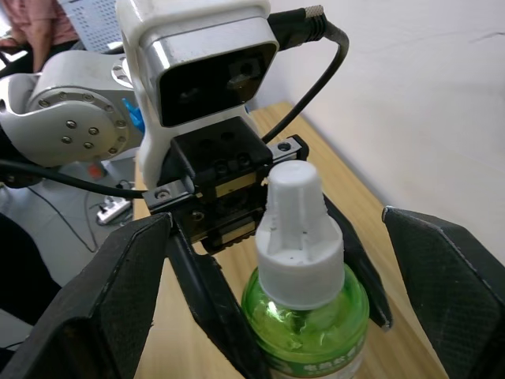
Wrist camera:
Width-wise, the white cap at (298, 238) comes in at 27 mm.
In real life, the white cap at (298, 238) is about 48 mm long.
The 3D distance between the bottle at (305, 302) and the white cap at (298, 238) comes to 23 mm.
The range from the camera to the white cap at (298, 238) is 92 mm.
